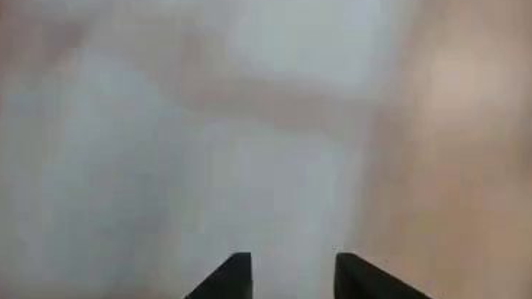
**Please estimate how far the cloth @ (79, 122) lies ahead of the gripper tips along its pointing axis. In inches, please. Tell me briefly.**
1.2 inches along the approach axis.

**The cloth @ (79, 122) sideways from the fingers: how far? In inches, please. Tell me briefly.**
About 2.3 inches left, I think.

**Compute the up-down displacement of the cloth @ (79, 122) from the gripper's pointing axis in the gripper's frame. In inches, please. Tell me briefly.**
It's 1.2 inches up.

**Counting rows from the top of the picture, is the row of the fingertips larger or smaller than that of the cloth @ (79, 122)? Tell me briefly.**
The row number is larger for the fingertips.

